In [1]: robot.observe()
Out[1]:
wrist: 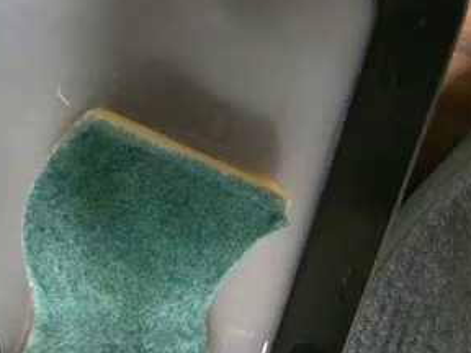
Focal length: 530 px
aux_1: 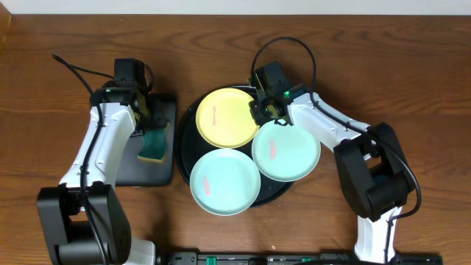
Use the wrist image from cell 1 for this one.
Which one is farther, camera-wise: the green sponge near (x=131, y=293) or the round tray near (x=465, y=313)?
The round tray.
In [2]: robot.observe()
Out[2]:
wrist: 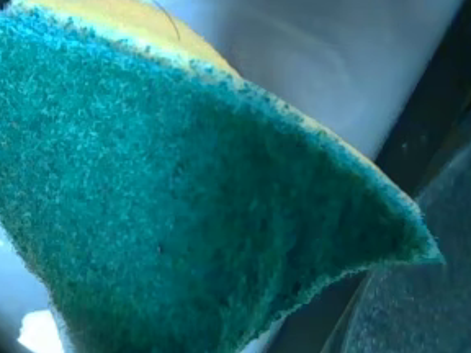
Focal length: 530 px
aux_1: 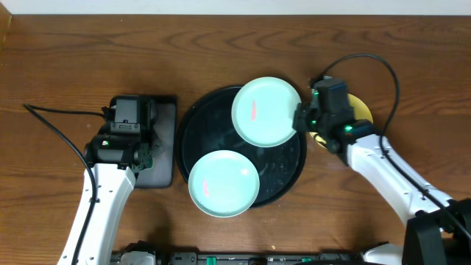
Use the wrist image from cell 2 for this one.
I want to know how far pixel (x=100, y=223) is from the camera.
65 millimeters.
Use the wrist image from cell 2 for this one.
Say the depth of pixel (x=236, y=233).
65 millimeters.
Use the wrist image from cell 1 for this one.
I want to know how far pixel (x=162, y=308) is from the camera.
157 millimeters.
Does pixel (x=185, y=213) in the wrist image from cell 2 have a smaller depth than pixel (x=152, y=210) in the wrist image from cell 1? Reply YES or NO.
YES.
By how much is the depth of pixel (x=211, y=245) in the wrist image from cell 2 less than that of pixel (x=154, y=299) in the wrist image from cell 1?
90 millimeters.
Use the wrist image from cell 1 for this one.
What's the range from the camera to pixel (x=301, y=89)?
178 millimeters.
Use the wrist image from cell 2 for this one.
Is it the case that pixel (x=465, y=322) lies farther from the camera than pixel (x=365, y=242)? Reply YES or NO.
YES.
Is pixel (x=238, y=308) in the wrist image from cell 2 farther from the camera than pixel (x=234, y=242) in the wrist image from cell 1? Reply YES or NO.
NO.
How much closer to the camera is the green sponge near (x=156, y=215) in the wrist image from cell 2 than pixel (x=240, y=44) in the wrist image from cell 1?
109 millimeters.
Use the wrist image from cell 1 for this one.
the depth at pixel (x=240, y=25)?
172 millimeters.
